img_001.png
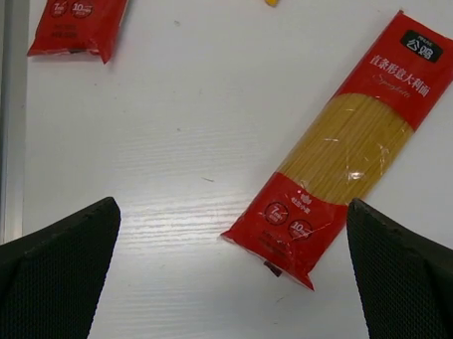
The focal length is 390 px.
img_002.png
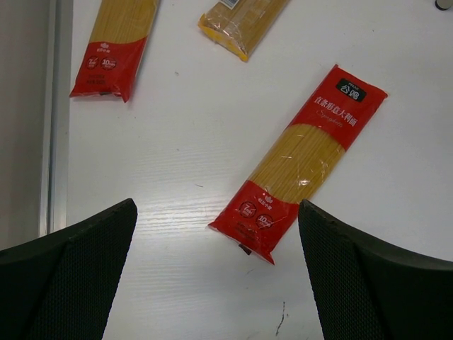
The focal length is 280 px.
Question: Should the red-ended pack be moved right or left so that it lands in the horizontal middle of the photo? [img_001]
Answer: left

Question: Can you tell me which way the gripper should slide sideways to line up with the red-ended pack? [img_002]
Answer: right

